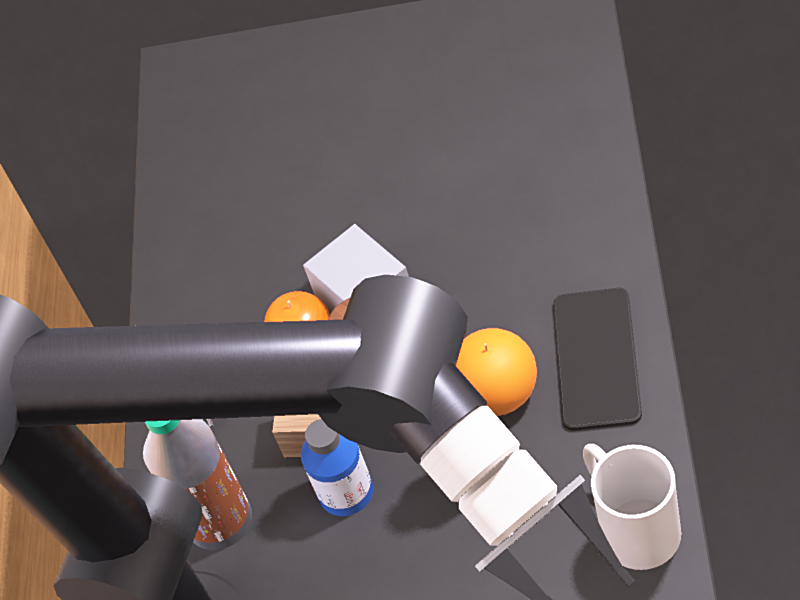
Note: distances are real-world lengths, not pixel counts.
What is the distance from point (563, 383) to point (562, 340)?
0.05 metres

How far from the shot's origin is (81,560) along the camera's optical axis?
1.46 meters

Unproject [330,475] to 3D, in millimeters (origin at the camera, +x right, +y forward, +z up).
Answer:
(-64, 1659, -160)

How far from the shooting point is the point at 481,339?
1.72m

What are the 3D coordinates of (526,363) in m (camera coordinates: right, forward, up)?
(0.119, 1.709, -0.060)

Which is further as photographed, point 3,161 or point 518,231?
point 3,161

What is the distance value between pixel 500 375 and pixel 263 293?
316 millimetres

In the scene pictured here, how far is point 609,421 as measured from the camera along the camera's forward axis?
1.72m

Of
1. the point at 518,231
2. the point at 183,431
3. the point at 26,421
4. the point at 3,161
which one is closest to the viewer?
the point at 26,421

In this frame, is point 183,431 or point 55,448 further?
point 183,431

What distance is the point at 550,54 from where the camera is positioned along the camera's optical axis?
2007 mm

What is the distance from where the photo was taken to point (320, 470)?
1.66 meters

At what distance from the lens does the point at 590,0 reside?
2.04 metres

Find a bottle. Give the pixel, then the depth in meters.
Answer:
(336, 470), 1.658 meters

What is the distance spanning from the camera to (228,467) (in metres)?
1.67

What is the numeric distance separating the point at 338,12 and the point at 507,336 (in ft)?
5.31

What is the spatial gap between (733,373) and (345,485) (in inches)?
44.06

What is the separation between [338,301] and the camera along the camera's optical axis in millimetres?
1797
